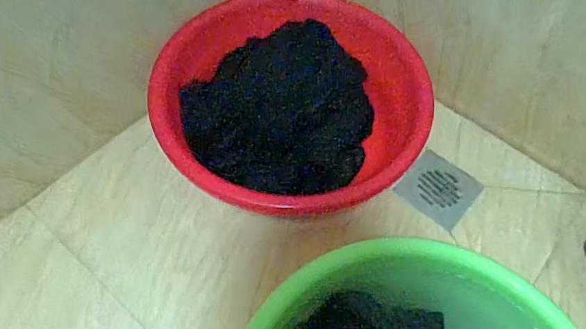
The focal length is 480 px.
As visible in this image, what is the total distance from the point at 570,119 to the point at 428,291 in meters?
0.341

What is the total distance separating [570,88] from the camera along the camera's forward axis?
2.039ft

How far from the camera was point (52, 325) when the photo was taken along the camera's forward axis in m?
0.565

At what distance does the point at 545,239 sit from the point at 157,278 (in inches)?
20.73

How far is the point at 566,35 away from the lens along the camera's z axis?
58.1 cm

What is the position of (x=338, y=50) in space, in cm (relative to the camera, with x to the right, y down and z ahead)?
(6.6, -16.7, 69.9)

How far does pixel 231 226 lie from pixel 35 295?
25.1 centimetres

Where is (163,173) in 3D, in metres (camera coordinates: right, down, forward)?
(-0.185, 0.012, 0.683)

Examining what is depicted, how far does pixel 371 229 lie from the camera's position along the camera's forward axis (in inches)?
26.29

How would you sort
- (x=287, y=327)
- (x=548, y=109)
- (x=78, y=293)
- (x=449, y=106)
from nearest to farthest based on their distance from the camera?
(x=287, y=327) < (x=78, y=293) < (x=548, y=109) < (x=449, y=106)

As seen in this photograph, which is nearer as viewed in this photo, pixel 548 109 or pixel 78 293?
pixel 78 293

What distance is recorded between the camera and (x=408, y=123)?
627 mm

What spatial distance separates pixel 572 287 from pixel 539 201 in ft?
0.424

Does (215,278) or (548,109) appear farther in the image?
(548,109)

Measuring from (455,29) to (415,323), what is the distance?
0.428 m

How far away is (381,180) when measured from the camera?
0.598m

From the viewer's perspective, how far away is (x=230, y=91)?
0.666 meters

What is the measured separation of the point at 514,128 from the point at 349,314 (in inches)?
16.72

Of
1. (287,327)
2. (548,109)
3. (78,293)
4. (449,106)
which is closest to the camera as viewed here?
(287,327)

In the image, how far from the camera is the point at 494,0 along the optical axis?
623mm

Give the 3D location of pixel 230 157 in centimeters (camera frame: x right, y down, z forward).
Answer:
(-8.5, -1.0, 64.6)

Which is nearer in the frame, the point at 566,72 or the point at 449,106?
the point at 566,72

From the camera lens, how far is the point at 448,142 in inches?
29.43
